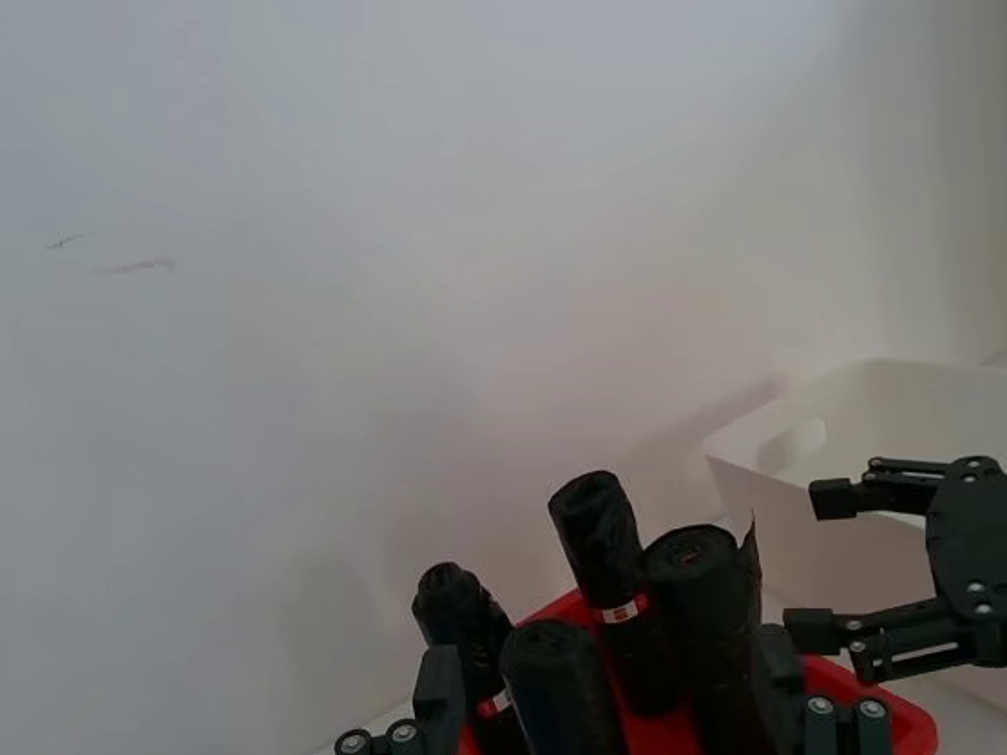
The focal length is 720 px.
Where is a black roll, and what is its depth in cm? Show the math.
Pixel: (551, 661)
Endpoints: (525, 732), (614, 703)
Span in pixels = sqrt((614 - 525)^2 + (732 - 703)^2) = 94 px
Physical span: about 3.8 cm
Depth = focal length * physical span / span in pixels = 720 * 3.8 / 94 = 29.1 cm
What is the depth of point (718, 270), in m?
0.611
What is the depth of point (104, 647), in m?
0.441
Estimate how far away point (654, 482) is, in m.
0.620
